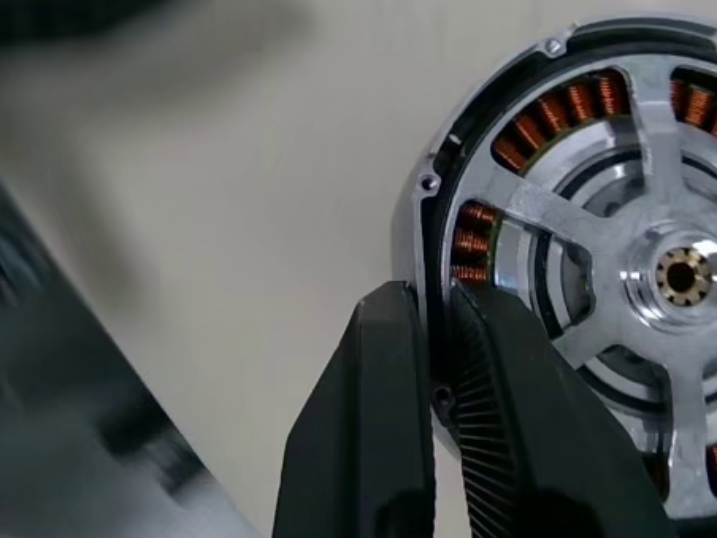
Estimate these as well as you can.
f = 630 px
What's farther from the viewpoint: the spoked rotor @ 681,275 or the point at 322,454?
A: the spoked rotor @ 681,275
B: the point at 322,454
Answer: A
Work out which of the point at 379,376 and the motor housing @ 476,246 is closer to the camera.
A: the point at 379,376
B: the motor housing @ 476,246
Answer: A
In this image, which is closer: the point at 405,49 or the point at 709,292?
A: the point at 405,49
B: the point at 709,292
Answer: B
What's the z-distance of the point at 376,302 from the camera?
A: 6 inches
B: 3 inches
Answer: B
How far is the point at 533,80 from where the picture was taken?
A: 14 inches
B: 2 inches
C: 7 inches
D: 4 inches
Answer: D
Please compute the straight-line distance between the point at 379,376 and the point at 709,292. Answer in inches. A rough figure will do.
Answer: 2 inches.
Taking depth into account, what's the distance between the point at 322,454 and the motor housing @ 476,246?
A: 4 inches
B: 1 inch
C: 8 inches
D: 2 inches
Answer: D
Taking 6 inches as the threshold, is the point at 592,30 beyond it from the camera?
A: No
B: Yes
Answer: A
